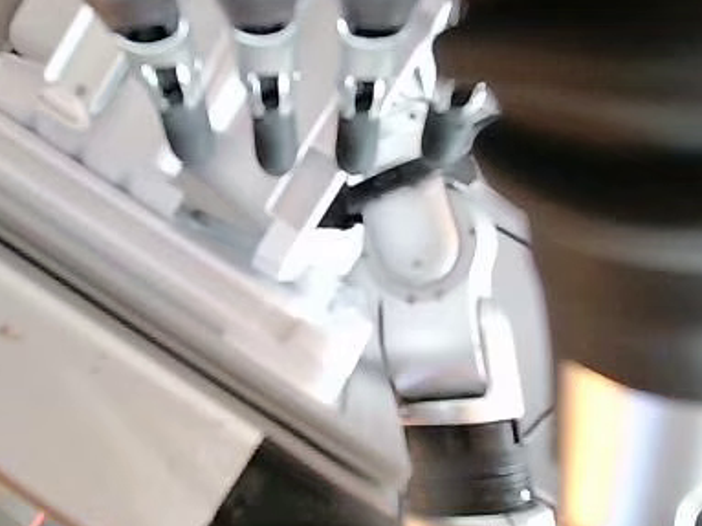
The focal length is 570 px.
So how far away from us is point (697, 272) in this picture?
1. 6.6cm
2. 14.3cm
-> 1.
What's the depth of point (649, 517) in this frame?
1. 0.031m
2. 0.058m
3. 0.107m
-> 3.
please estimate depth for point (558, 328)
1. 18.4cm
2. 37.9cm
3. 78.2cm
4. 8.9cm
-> 4.
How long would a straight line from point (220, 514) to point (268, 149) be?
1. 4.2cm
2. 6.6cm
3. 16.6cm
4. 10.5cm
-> 4.
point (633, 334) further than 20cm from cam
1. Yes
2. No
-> 2.
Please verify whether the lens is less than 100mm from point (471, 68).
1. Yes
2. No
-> 1.
